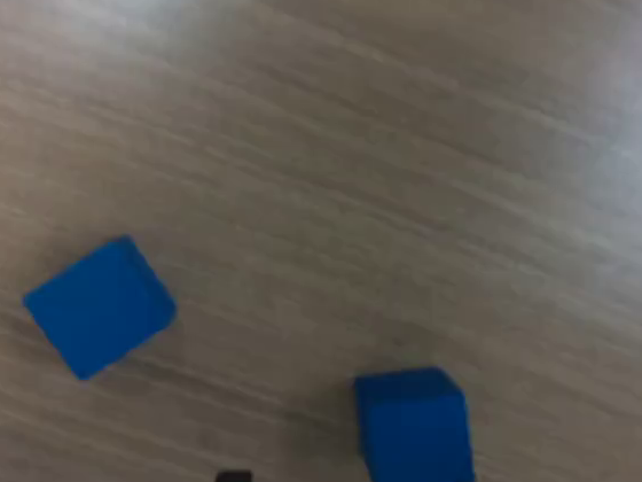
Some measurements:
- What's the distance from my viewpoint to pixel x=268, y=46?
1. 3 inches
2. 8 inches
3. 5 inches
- 2.
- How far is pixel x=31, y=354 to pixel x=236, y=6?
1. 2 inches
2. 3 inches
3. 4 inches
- 3.
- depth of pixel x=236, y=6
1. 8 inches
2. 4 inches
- 1.
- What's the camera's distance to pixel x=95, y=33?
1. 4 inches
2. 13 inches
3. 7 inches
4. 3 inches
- 3.
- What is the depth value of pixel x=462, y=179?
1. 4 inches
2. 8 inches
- 2.
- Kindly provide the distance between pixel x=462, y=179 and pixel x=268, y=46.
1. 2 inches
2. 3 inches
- 2.
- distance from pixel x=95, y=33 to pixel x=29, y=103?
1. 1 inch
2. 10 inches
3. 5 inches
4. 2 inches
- 1.
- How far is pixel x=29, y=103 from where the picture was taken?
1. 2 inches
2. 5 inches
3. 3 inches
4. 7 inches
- 4.
